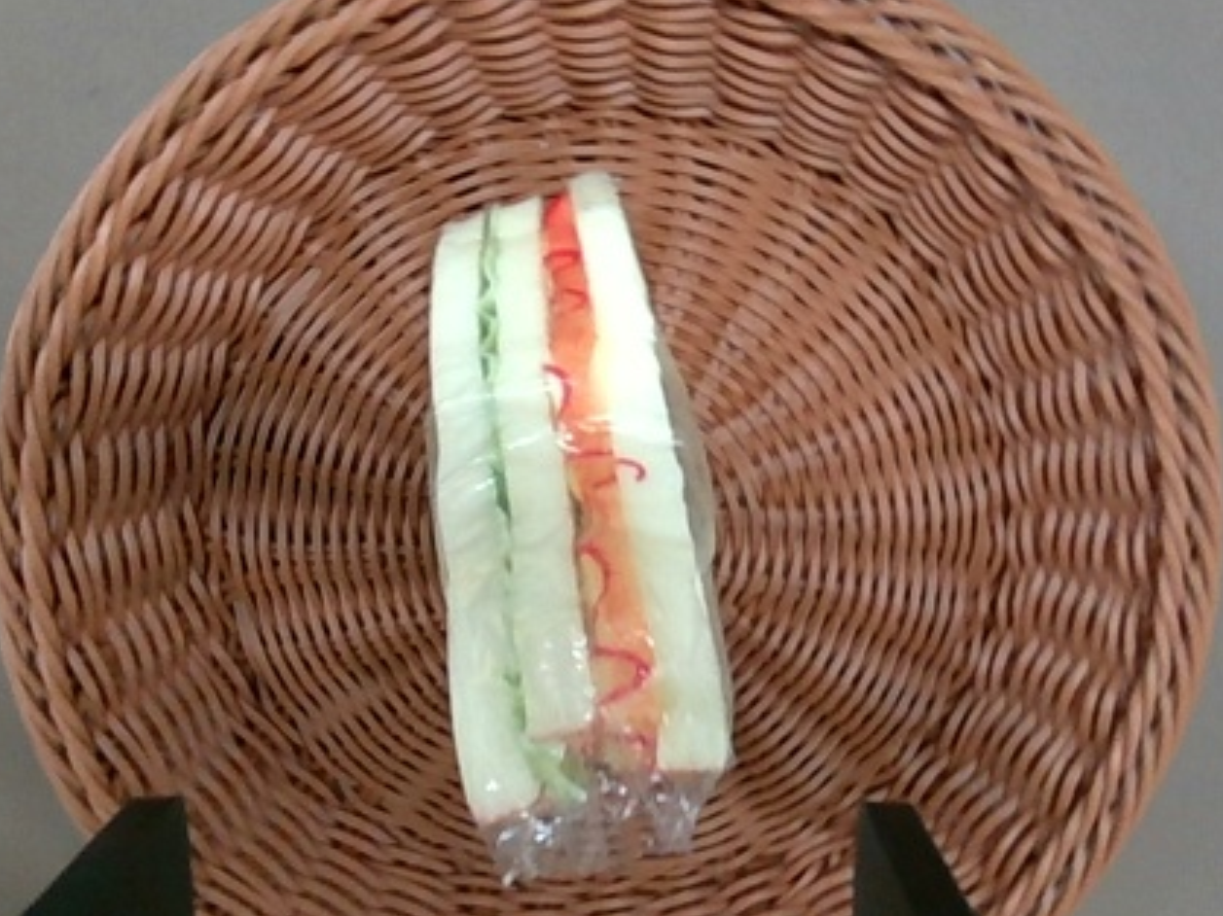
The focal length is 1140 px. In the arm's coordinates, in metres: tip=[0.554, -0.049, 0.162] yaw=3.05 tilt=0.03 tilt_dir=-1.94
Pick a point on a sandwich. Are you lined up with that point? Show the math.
Sandwich: pixel (564, 520)
Going straight down, the gripper lands at: (542, 735)
Gap right in the image ~ 0.004 m
Gap up in the image ~ 0.033 m
Image right, in the arm's axes = (cos(yaw), sin(yaw)) = (cos(3.05), sin(3.05)) = (-0.996, 0.091)
Image up, in the arm's axes = (-sin(yaw), cos(yaw)) = (-0.091, -0.996)
Move = gap right * image right + gap up * image up = 0.004 * (-0.996, 0.091) + 0.033 * (-0.091, -0.996) = (-0.007, -0.033) m
New position = tip + move = (0.554, -0.049) + (-0.007, -0.033) = (0.547, -0.082) m
Distance to move = sqrt((-0.007)**2 + (-0.033)**2) = 0.034 m
Lined up (within 0.02 m)? 0.034 >= 0.02, so no
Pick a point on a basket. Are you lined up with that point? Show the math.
Basket: pixel (988, 474)
Going straight down, the gripper lands at: (542, 735)
Gap right in the image ~ 0.116 m
Gap up in the image ~ 0.027 m
Image right, in the arm's axes = (cos(yaw), sin(yaw)) = (cos(3.05), sin(3.05)) = (-0.996, 0.091)
Image up, in the arm's axes = (-sin(yaw), cos(yaw)) = (-0.091, -0.996)
Move = gap right * image right + gap up * image up = 0.116 * (-0.996, 0.091) + 0.027 * (-0.091, -0.996) = (-0.118, -0.016) m
New position = tip + move = (0.554, -0.049) + (-0.118, -0.016) = (0.436, -0.065) m
Distance to move = sqrt((-0.118)**2 + (-0.016)**2) = 0.119 m
Lined up (within 0.02 m)? 0.119 >= 0.02, so no
